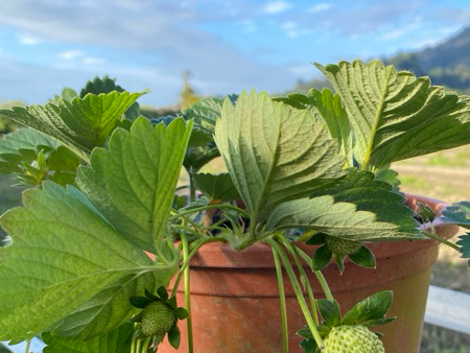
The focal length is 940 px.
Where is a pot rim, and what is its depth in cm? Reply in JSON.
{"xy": [378, 246], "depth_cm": 51.0}
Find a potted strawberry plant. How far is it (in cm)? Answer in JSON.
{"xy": [221, 296], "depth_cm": 51.7}
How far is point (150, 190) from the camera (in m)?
0.43
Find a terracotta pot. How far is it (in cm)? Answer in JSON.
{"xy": [257, 347], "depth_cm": 52.4}
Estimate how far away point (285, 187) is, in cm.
44.9
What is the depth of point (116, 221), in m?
0.43
